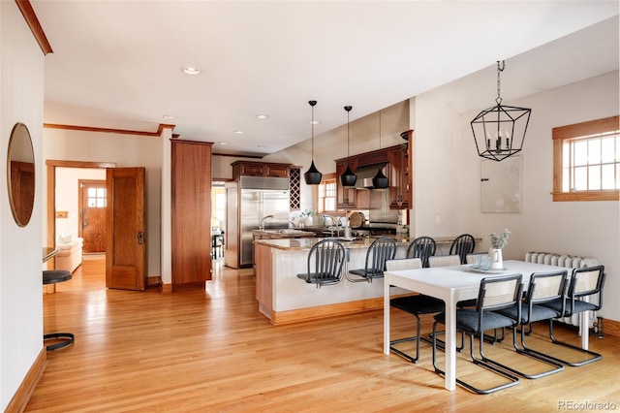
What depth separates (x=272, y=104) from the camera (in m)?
4.44

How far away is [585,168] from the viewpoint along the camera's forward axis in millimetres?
3936

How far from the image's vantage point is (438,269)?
11.4 ft

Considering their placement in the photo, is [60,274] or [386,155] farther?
[386,155]

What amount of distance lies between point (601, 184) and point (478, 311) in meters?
2.44

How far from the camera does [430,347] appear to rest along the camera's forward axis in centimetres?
344

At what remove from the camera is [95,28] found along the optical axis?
2598 mm

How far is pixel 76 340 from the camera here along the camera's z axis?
11.8 ft

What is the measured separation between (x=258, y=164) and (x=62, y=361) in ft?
17.8

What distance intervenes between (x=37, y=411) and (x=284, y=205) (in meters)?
6.17

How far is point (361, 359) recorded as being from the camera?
3.15m

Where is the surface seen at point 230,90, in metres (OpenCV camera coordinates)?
(-0.90, -1.30, 3.95)

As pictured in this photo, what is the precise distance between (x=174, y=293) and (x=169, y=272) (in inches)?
13.4

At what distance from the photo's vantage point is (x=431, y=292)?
9.30 ft

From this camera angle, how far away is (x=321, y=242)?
12.7 ft

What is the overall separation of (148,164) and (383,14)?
5104mm

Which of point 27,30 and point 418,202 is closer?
point 27,30

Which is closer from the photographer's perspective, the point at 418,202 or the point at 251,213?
the point at 418,202

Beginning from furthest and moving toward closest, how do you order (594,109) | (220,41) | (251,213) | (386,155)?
(251,213)
(386,155)
(594,109)
(220,41)

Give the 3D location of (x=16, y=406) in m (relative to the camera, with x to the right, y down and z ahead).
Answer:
(-1.85, 1.26, 2.22)

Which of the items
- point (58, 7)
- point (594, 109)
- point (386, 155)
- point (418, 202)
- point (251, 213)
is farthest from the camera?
point (251, 213)

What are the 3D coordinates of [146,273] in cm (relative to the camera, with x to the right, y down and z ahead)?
(-284, 117, 613)

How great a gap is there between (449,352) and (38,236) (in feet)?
10.7
